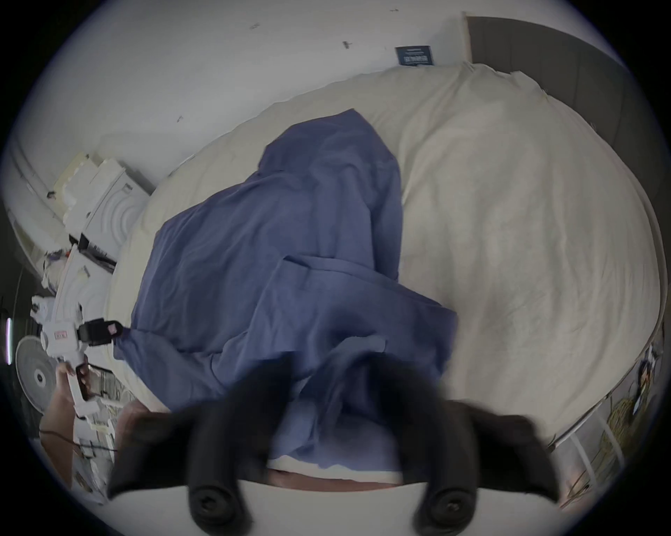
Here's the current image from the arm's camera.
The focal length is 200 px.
The depth gap between pixel (342,242) and the farther pixel (216,119) is 23 inches.
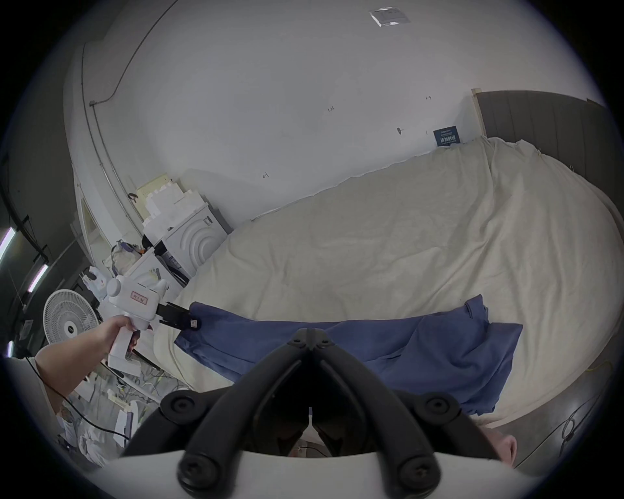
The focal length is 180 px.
The depth gap between pixel (292,362) and the farther pixel (346,305) is 11 inches.
